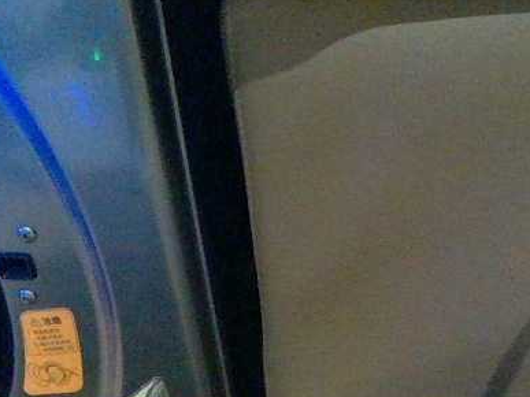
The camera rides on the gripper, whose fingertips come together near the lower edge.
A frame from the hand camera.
the orange sticker left/right from fingers (millimetres; use signs: + is left): 170
the orange sticker approach depth from the fingertips (millimetres): 165
